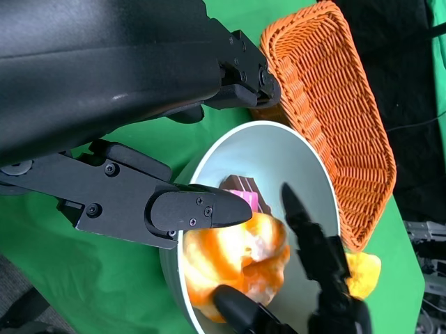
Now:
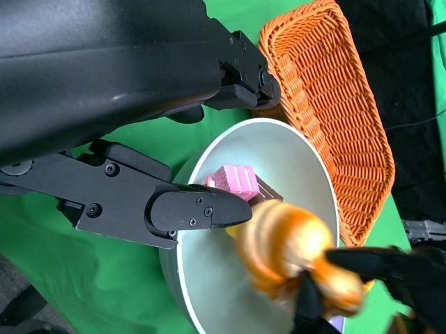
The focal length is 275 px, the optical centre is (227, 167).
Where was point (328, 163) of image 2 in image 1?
[329, 165]
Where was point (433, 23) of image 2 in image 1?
[434, 24]
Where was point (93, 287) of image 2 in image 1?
[96, 290]
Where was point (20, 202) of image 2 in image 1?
[24, 205]
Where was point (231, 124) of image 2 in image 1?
[232, 127]
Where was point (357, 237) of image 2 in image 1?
[359, 239]
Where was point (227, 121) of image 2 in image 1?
[228, 123]
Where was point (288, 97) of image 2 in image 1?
[289, 100]
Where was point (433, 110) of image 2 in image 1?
[434, 111]
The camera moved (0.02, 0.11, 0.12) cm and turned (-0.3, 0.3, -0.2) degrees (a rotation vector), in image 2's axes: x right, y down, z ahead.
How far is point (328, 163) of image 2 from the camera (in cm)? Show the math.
Same point in image 1: (329, 165)
Lens distortion: small
Corrected for the turn = (329, 165) rotated by (0.3, -0.3, 0.2) degrees = (327, 164)
Parallax in x = 327 - 328 = -1 px, too small to triangulate
Depth by eye ≈ 44.7 cm
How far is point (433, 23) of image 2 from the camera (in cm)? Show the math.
Same point in image 1: (434, 24)
Lens distortion: small
Corrected for the turn = (434, 24) rotated by (0.3, -0.3, 0.2) degrees = (433, 23)
Parallax in x = 433 - 433 = 0 px, too small to triangulate
Depth by eye ≈ 65.7 cm
